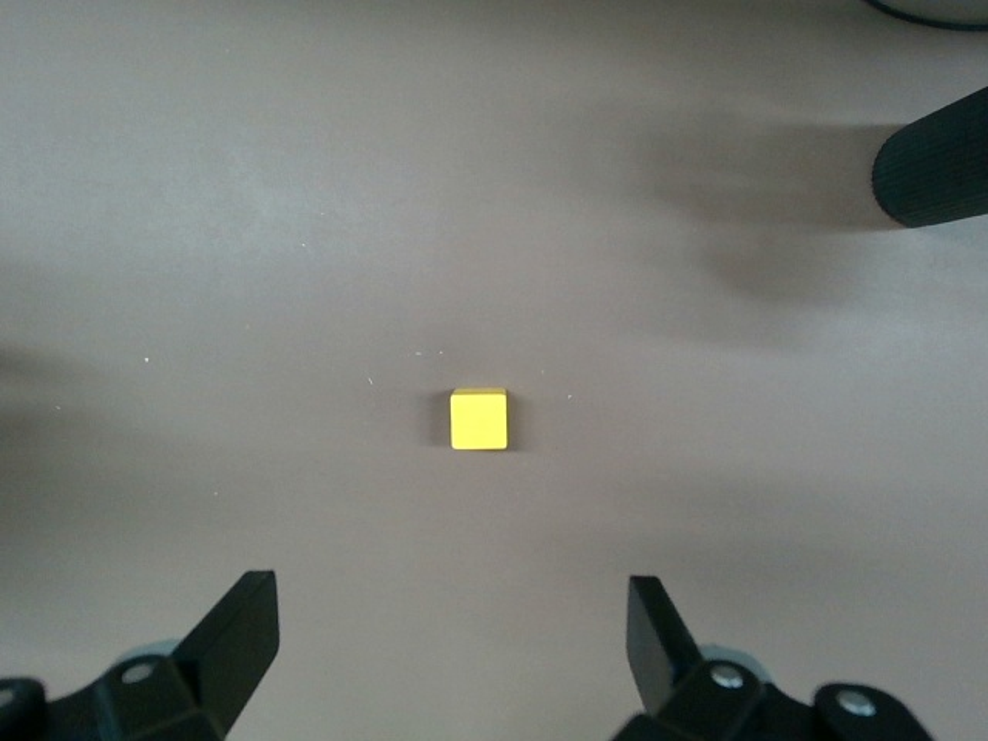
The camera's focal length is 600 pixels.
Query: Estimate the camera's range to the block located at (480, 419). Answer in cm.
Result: 54
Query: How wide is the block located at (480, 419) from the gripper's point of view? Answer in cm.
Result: 5
